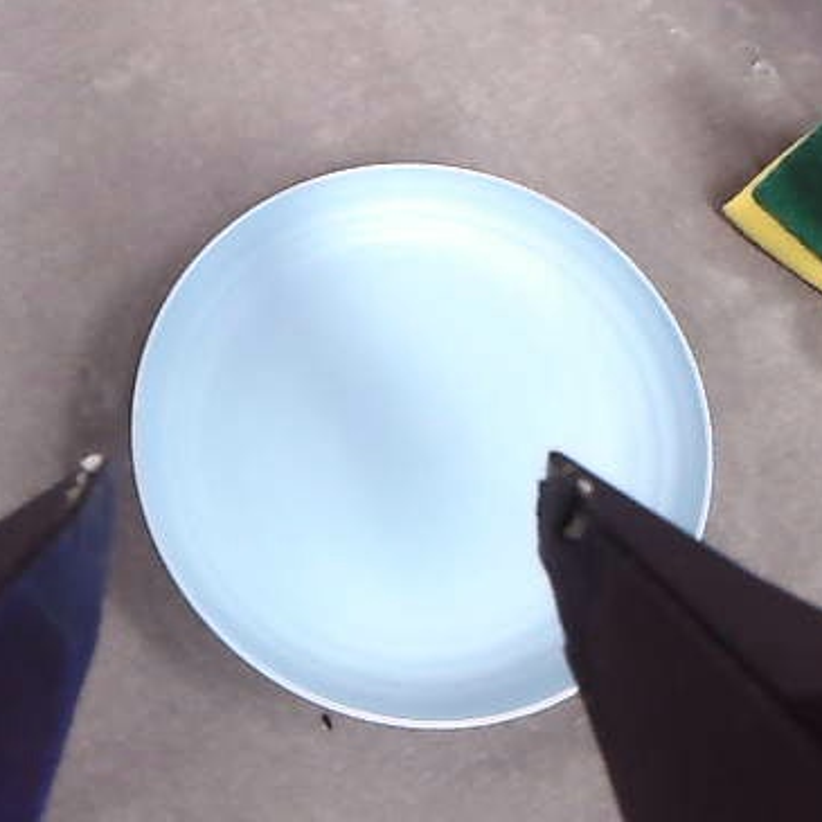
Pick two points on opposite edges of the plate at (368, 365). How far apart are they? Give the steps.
Actual size ≈ 20.4 cm
Opposite edges: (239, 652), (587, 224)
Size in pixels = √((587 − 239)² + (652 − 224)²) = 552 px
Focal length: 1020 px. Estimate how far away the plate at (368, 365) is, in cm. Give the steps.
Depth = focal length × actual size / size in pixels = 1020 × 20.4 / 552 = 37.7 cm
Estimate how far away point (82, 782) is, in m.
0.329
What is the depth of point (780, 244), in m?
0.405
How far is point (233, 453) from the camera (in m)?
0.370
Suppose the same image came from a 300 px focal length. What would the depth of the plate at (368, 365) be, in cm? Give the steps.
Depth = focal length × actual size / size in pixels = 300 × 20.4 / 552 = 11.1 cm
